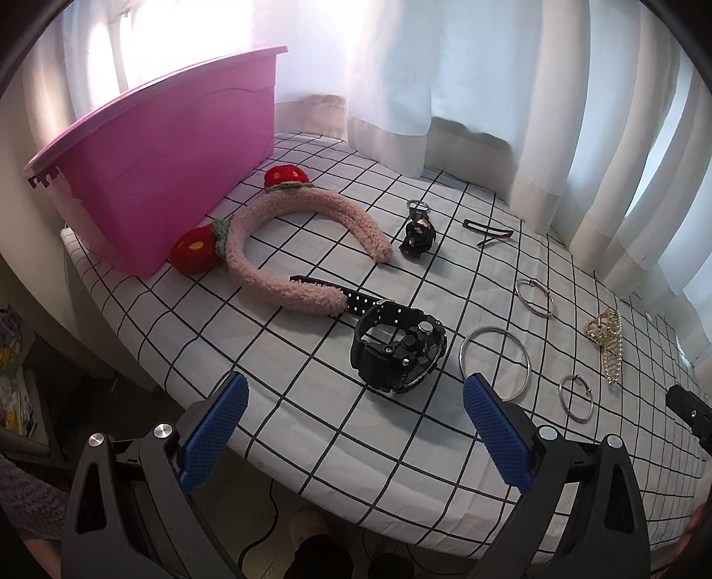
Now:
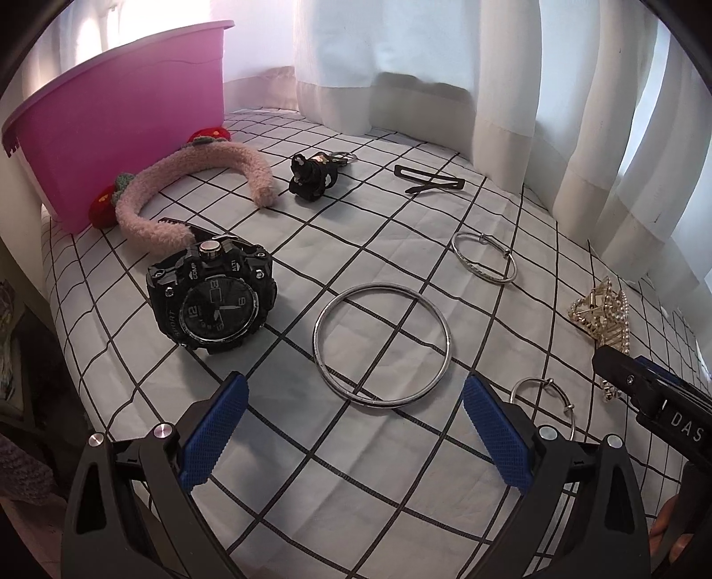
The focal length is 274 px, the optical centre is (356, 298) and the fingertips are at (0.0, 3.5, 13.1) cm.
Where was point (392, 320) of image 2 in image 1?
[497, 350]
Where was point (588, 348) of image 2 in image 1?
[596, 352]
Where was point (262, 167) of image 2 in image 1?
[373, 225]
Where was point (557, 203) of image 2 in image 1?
[573, 243]
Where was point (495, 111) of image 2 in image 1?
[537, 174]
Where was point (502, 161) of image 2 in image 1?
[537, 212]
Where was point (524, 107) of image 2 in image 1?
[560, 173]
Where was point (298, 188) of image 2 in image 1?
[409, 248]
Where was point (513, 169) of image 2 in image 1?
[544, 218]
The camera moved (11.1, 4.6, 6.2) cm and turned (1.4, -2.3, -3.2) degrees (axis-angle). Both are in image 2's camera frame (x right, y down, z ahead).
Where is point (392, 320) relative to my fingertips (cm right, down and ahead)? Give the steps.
Match in image 1: (497, 350)
Lens distortion: too large to triangulate
Depth by eye ~ 14.8 cm
Right of the camera = (x - centre x) * depth / focal length = (392 - 356) * 14.8 / 274 = 1.9 cm
Down from the camera = (y - centre y) * depth / focal length = (320 - 298) * 14.8 / 274 = 1.2 cm
From the fingertips = (right, down, depth) - fingertips = (1.9, 1.2, 14.8) - (0.0, 3.5, 13.1) = (1.9, -2.3, 1.7) cm
Would closing now pinch that exact spot? no
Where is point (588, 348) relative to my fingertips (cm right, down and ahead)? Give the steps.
Match in image 1: (596, 352)
Lens distortion: too large to triangulate
Depth by eye ~ 14.2 cm
Right of the camera ~ 16.8 cm
Down from the camera ~ 3.6 cm
From the fingertips = (right, down, depth) - fingertips = (16.8, 3.6, 14.2) - (0.0, 3.5, 13.1) = (16.8, 0.1, 1.1) cm
Would closing now pinch that exact spot? no
